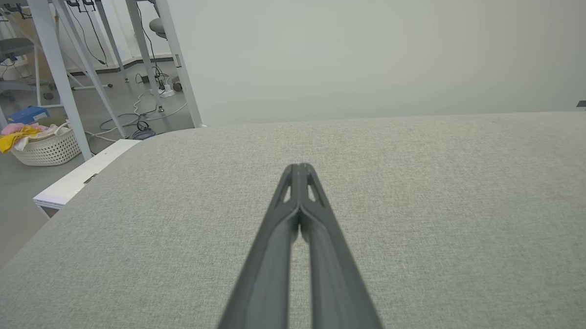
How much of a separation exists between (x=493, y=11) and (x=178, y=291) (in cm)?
81.7

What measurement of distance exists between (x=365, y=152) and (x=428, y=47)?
1.449 feet

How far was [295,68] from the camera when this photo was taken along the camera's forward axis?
0.64 meters

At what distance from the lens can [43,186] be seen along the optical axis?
39.32 inches

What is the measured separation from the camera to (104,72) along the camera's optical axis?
99.72 inches

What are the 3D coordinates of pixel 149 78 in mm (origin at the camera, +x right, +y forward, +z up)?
(-916, 1467, 554)

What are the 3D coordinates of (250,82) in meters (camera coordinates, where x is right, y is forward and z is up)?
(-0.123, 0.675, 0.239)

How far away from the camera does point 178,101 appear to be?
173.7cm

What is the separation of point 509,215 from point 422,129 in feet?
0.66

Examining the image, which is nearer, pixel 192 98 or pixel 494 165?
pixel 494 165

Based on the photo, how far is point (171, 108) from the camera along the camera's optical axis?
1.66m

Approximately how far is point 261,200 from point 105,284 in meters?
0.17

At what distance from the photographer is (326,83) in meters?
0.66

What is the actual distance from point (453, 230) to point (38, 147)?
1.56 m

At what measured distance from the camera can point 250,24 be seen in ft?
1.90

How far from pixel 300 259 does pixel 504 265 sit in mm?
180

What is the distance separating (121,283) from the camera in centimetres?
22.0

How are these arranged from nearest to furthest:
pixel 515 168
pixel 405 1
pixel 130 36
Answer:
pixel 515 168, pixel 405 1, pixel 130 36

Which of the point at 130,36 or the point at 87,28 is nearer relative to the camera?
the point at 87,28

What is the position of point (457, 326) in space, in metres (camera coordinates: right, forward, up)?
(0.123, 0.176, -0.122)

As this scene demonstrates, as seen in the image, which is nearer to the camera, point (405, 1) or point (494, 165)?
point (494, 165)

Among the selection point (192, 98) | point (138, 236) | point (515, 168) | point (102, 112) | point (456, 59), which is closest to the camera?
point (138, 236)

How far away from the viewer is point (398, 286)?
20.2 cm
